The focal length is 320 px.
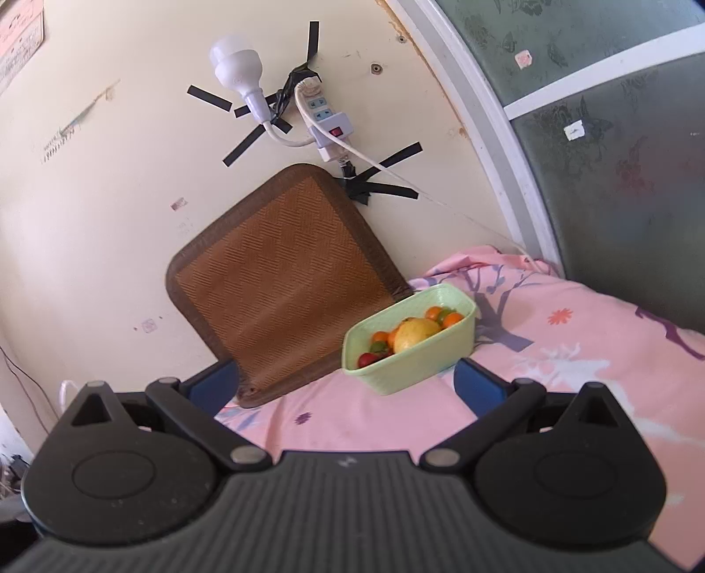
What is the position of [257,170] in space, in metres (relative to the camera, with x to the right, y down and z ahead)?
(-0.159, -0.206, 0.569)

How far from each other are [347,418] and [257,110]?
0.47 m

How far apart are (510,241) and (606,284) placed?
251 mm

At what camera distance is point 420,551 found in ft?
0.11

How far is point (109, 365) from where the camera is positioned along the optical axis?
2.046ft

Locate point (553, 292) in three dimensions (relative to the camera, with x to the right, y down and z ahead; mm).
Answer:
(279, 14, 373)

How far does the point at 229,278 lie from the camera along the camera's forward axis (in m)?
0.59

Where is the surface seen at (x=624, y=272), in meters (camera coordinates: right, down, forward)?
(0.404, -0.015, 0.345)

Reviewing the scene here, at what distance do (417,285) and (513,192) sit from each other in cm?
26.2

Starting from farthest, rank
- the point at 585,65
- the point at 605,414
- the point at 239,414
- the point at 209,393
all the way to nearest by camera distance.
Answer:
the point at 239,414 > the point at 585,65 > the point at 209,393 > the point at 605,414

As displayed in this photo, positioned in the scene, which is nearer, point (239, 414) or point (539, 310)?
point (539, 310)

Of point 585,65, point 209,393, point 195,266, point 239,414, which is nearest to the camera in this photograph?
point 209,393

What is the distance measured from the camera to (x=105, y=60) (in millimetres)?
479

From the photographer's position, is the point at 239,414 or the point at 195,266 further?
the point at 195,266

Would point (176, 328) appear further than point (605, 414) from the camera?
Yes

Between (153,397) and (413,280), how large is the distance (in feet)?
1.81

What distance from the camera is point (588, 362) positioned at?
0.775 ft

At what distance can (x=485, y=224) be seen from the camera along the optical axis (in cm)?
61.3

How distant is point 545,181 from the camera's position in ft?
1.47

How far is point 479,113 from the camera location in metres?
0.52

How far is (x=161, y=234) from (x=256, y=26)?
18.53 inches

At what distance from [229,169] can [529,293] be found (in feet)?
1.80

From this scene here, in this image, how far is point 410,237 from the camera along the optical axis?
610 millimetres
